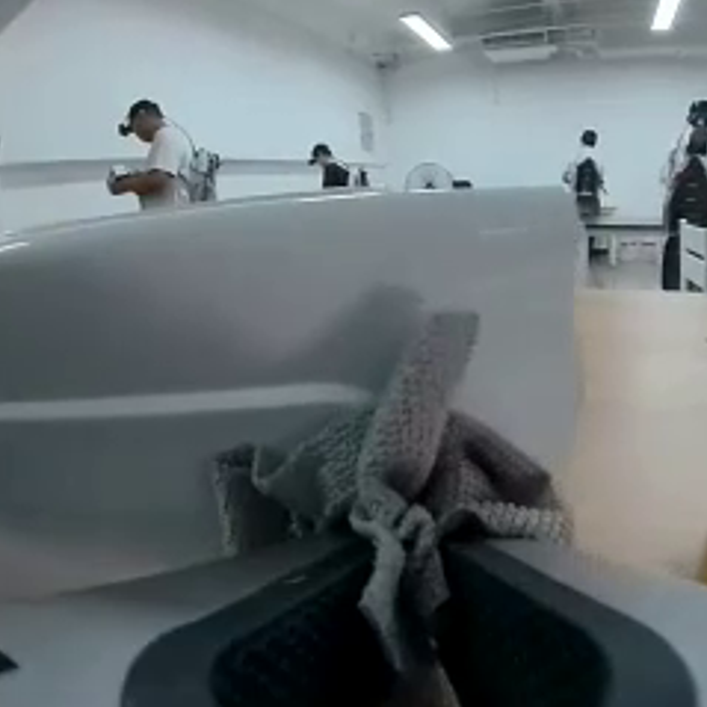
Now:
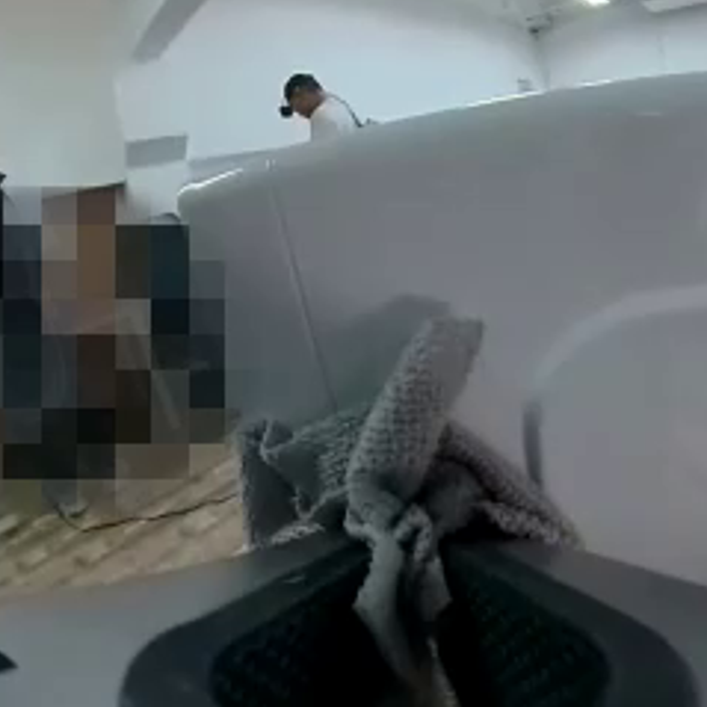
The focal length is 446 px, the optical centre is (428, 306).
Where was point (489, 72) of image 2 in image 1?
[331, 103]
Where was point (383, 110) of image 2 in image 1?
[217, 140]
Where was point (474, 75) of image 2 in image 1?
[316, 105]
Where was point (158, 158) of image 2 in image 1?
out of view
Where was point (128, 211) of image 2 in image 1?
out of view
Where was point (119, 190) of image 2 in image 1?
out of view
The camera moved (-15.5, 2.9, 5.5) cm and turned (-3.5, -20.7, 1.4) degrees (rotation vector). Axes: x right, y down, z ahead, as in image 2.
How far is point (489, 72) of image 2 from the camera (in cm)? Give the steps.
Same point in image 1: (331, 103)
Lens distortion: too large to triangulate
Depth ≈ 488.0 cm
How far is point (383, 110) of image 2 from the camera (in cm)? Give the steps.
Same point in image 1: (217, 140)
Lens distortion: too large to triangulate
Depth ≈ 388.4 cm
